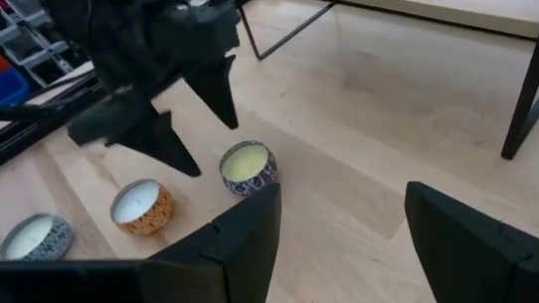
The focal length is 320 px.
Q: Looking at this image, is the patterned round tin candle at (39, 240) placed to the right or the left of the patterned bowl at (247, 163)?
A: left
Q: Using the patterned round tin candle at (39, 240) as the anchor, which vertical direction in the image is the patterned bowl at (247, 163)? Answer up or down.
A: up
